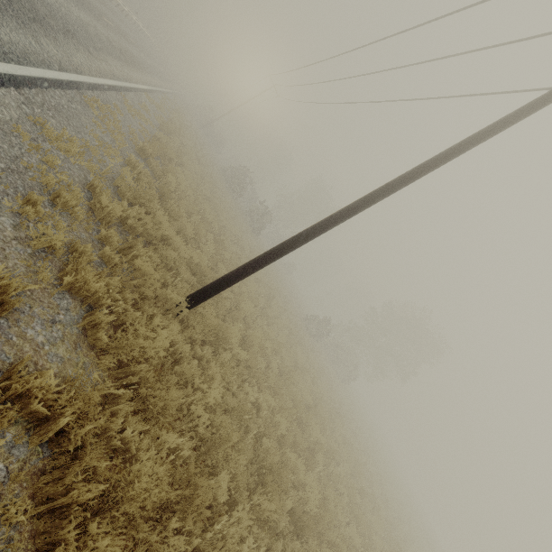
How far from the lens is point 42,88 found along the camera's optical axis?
6200 millimetres

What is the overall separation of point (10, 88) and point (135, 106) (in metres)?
9.62

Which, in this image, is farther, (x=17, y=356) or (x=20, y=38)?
(x=20, y=38)

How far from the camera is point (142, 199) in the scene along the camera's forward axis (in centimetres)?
705

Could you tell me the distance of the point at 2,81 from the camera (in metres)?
4.94

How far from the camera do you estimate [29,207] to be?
409cm

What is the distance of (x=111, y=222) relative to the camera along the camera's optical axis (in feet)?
18.0

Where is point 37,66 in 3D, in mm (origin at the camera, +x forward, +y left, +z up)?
(6236, 5065, 4453)

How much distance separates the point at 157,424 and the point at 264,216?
2774 cm

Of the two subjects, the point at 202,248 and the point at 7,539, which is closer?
the point at 7,539

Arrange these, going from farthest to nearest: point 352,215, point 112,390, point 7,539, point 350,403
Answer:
point 350,403 > point 352,215 > point 112,390 > point 7,539

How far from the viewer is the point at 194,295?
5.97 m

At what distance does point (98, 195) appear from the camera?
5.67 m

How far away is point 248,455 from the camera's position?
18.5 feet

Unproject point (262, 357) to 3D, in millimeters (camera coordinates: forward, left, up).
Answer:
(10631, 483, -3009)

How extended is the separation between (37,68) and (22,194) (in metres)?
4.13

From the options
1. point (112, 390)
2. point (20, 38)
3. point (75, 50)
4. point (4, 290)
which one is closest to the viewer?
point (4, 290)

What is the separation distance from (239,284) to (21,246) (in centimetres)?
933

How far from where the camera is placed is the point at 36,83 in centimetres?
597

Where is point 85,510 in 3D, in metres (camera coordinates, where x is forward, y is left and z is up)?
(2.87, 1.88, -2.31)

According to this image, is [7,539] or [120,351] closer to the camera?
[7,539]

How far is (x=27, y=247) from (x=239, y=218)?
22.2 m
